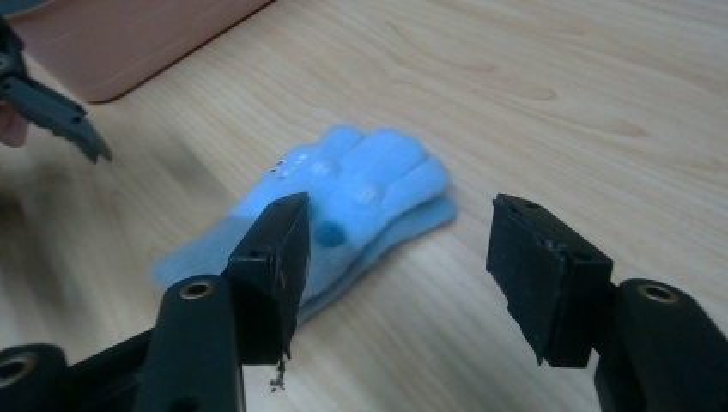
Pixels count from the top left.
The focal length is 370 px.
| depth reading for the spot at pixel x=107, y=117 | 11 inches |
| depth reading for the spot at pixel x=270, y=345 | 3 inches |
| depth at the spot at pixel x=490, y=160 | 8 inches |
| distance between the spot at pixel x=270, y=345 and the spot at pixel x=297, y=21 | 12 inches |
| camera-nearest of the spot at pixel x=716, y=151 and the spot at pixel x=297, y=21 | The spot at pixel x=716, y=151 |
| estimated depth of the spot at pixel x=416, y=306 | 6 inches |
